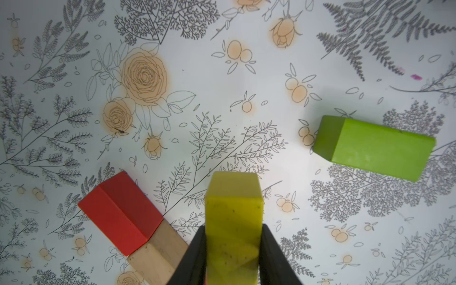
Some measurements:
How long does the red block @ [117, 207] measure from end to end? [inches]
2.2in
